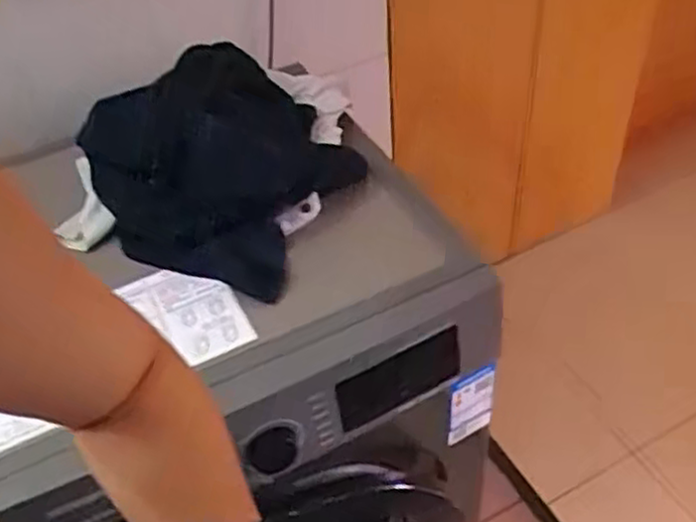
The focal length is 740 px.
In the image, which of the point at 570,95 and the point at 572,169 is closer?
the point at 570,95

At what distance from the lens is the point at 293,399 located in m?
0.745

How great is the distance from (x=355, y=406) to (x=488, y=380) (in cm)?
21.7

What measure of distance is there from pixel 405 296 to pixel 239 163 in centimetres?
26.3

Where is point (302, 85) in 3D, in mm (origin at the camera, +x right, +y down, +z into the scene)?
(-63, -241, 1022)

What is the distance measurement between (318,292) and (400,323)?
0.328 ft

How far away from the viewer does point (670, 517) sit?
4.966 feet

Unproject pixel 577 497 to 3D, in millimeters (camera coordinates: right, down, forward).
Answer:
(508, 524, 1627)

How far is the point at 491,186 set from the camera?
156.4cm

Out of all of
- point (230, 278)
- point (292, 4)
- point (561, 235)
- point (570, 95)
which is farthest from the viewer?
point (561, 235)

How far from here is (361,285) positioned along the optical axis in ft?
2.669

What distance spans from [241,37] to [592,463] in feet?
3.860

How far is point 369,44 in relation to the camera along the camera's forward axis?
128.0 cm

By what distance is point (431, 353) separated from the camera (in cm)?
79.6

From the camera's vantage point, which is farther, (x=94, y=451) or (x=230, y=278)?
(x=230, y=278)

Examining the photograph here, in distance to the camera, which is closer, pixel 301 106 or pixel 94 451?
pixel 94 451

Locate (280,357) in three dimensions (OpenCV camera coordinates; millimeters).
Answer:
(-69, 99, 760)

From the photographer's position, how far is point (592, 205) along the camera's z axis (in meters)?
1.497

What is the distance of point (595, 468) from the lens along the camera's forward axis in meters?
1.628

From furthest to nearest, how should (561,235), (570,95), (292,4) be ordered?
(561,235)
(292,4)
(570,95)

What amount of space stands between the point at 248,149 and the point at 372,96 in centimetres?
51.1

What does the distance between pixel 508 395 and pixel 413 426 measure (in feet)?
2.915

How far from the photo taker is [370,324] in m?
0.783
